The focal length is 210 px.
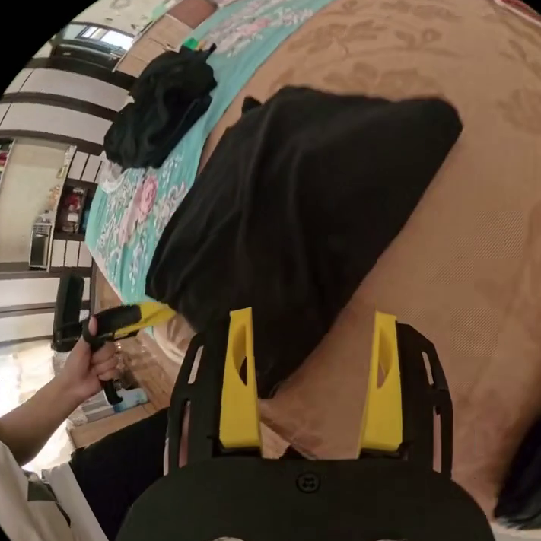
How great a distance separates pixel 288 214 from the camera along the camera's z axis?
225mm

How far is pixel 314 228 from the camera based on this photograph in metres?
0.210

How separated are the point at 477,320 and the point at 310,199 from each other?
7.67 inches

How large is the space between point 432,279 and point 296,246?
0.133 m

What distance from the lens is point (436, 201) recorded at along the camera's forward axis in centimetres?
15.8

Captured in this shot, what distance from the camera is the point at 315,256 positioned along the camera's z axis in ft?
0.677

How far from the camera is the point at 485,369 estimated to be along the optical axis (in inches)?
4.20

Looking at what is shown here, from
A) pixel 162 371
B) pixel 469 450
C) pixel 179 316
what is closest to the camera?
pixel 469 450

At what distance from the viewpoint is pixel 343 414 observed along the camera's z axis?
0.544 feet

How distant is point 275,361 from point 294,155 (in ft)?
0.747

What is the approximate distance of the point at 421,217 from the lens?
0.165 metres

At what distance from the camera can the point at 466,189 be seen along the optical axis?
0.141 metres

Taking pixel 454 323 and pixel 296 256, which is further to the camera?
pixel 296 256

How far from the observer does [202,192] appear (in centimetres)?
31.1

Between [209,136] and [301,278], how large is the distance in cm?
34.2

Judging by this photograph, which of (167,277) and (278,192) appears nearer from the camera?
(278,192)

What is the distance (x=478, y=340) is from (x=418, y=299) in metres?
0.068

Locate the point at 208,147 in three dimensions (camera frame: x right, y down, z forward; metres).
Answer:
(-0.118, -0.227, 0.363)

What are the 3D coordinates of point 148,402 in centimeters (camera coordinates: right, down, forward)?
(-114.9, 109.3, 152.4)

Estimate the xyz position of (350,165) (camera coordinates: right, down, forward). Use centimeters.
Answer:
(7.6, -11.0, 19.8)

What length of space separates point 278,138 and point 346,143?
90 millimetres

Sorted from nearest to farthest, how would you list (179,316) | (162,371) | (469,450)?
1. (469,450)
2. (179,316)
3. (162,371)

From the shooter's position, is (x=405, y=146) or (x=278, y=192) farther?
(x=278, y=192)
